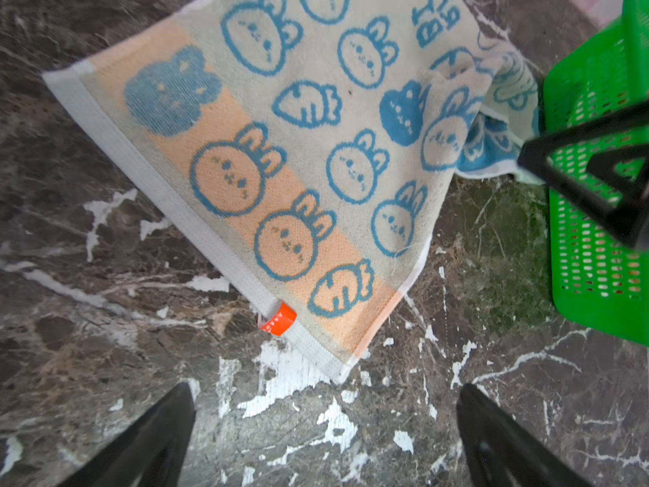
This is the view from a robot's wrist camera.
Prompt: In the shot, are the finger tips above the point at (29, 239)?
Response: No.

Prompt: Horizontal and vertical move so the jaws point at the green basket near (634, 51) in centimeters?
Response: 29.8 centimetres right and 12.3 centimetres up, then it's aligned.

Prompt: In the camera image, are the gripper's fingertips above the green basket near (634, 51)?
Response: No.

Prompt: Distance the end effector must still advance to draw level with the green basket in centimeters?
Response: Around 24.0 centimetres to go.

